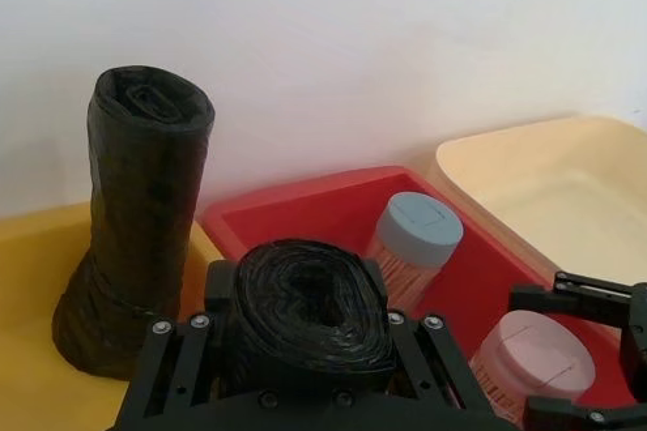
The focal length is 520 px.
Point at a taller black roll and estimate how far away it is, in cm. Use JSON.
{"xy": [141, 218], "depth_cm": 21.3}
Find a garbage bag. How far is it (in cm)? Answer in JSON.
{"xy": [305, 290], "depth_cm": 15.4}
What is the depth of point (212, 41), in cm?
25.2
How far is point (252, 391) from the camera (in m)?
0.14
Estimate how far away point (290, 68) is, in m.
0.30
